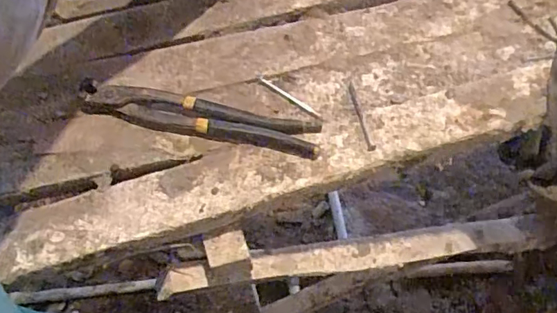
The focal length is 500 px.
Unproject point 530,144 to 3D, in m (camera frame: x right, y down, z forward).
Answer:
(0.252, -0.012, 0.501)

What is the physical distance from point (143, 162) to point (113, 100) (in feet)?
0.21

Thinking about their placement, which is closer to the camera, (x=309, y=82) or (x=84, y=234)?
(x=84, y=234)

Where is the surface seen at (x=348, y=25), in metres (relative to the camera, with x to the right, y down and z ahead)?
(0.074, -0.138, 0.524)

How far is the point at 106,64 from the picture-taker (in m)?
0.49

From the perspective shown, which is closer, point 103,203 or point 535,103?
point 103,203

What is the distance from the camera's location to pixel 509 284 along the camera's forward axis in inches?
51.22

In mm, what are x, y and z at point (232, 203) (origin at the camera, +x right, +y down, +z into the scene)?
(-40, 41, 434)

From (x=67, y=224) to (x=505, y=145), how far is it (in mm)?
423

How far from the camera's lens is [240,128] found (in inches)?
17.95

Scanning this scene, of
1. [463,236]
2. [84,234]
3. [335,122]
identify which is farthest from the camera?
[463,236]

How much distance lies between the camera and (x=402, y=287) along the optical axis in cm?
129.3

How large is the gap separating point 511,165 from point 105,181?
405 mm

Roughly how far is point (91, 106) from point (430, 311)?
1094mm

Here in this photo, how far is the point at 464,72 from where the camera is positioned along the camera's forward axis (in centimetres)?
51.1

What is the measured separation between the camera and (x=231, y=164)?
1.482 feet

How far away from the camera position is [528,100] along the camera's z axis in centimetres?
48.6

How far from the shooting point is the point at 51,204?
428 millimetres

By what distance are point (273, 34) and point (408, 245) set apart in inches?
11.88

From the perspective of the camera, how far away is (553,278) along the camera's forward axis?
130.6 cm

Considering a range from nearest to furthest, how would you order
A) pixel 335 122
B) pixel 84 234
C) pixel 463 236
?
1. pixel 84 234
2. pixel 335 122
3. pixel 463 236

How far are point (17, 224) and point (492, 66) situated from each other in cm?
47.2
